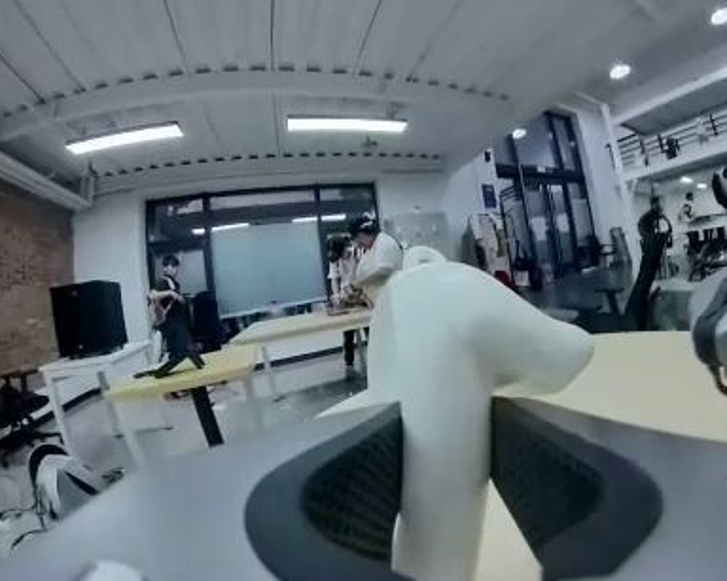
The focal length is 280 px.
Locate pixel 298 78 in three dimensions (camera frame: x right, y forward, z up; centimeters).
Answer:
(-69.0, 226.1, 184.0)

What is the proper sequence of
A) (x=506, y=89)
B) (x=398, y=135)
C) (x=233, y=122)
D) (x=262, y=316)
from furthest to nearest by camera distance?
(x=262, y=316) > (x=398, y=135) > (x=233, y=122) > (x=506, y=89)

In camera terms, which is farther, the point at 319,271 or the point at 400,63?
the point at 319,271

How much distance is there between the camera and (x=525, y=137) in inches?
186.10

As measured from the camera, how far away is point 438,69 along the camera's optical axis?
2.277m

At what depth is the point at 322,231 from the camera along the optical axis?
183.59 inches

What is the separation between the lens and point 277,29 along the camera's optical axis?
5.718 feet

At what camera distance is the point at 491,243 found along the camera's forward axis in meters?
4.579

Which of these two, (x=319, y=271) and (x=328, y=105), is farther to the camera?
(x=319, y=271)

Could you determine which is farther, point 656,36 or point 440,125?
point 440,125

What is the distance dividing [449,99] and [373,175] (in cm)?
201.6

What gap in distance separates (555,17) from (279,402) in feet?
14.025

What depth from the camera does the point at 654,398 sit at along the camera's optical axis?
0.304 metres

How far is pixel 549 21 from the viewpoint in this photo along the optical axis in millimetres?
1433

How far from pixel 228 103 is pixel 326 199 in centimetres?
220.9

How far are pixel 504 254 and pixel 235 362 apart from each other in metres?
4.559

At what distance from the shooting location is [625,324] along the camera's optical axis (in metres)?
1.094

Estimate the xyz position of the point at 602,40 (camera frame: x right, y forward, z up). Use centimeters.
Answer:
(200.8, 143.8, 235.7)

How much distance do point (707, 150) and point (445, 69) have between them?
2.394 m

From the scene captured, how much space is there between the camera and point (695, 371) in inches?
11.43

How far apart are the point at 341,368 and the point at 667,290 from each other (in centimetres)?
340.7

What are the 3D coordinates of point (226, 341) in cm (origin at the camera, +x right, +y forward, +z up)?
(-209.2, 443.5, -77.1)

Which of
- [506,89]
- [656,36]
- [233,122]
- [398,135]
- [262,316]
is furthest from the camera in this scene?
[262,316]
